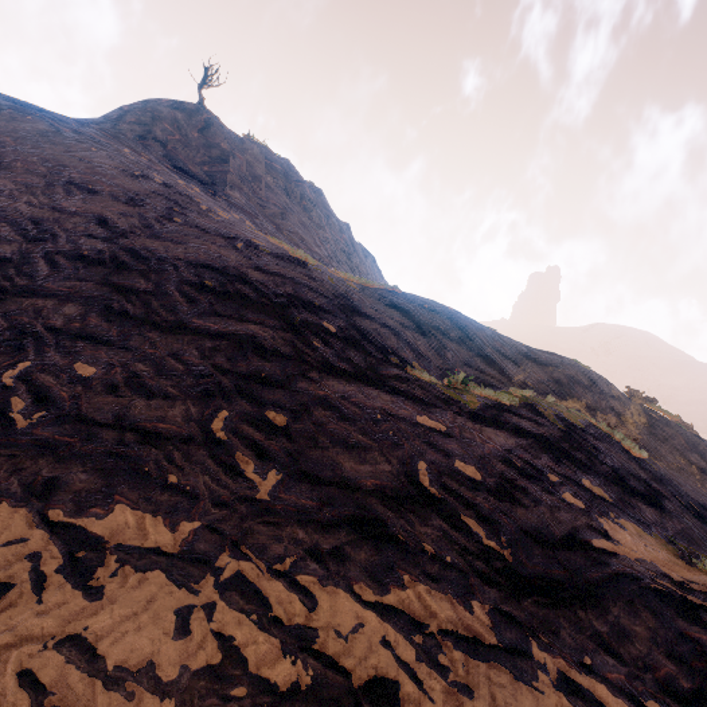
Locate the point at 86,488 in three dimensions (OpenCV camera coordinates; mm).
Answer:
(-2771, 1394, 4550)

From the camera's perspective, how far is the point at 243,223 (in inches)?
702

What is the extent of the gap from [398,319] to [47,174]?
1204 cm

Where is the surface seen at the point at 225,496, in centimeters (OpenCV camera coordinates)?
(-144, 160, 491)

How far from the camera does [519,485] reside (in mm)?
6598

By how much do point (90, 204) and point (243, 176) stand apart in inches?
687

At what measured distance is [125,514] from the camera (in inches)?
171

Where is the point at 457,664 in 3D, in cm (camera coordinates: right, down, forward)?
(87, 257, 367)

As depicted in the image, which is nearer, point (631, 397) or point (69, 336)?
point (69, 336)

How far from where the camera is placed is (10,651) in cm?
293

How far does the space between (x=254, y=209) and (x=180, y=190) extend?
8472 mm

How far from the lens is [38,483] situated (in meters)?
4.46

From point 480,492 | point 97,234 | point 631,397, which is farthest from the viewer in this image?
point 631,397

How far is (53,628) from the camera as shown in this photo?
3.13 metres

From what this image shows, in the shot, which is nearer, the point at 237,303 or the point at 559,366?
the point at 237,303

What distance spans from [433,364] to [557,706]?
8143 mm

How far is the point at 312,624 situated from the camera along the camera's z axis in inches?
145

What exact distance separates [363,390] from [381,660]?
4.70 metres

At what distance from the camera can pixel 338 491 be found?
549 centimetres

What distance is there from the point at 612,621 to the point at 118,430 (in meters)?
6.08

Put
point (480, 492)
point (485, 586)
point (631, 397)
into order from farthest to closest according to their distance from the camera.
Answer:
point (631, 397) → point (480, 492) → point (485, 586)

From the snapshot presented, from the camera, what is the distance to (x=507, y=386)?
39.7ft

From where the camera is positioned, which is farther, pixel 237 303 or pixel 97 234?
pixel 97 234
